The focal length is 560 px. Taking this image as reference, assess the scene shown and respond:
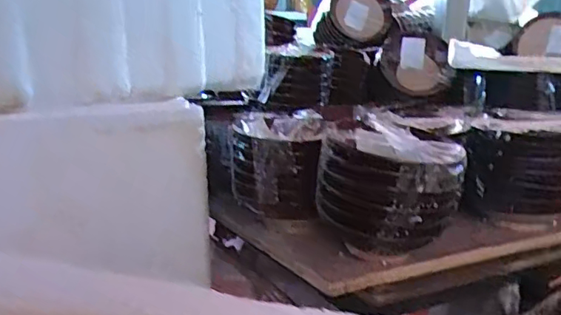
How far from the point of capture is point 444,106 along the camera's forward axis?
3.612 ft

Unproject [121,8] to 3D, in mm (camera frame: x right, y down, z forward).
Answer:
(-194, -183, 682)

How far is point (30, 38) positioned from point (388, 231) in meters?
0.450

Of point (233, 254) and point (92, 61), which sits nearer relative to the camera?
point (92, 61)

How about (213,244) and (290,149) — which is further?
(213,244)

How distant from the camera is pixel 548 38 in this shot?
4.582 ft

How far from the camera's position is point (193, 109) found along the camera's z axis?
0.714m

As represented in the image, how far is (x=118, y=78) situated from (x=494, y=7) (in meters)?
1.057

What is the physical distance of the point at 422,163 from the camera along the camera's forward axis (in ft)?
1.876

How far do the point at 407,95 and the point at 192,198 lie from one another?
0.635 m

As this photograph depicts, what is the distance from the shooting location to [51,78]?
64.6cm

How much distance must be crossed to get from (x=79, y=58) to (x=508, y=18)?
113.0 cm

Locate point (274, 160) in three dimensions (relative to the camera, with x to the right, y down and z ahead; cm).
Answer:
(-0.8, 0.4, 71.2)

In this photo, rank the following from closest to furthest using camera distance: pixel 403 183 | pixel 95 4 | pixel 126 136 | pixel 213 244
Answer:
pixel 403 183, pixel 95 4, pixel 126 136, pixel 213 244

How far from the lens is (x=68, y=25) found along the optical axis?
640 mm

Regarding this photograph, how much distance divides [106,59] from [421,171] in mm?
398

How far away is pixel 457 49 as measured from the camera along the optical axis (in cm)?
105.4

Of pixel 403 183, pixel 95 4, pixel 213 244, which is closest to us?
pixel 403 183

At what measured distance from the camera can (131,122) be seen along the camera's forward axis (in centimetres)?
72.2

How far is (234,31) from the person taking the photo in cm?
83.1

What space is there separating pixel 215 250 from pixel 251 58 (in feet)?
1.296

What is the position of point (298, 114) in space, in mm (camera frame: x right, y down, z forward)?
(31, -75, 964)

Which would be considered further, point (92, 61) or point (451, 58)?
point (451, 58)
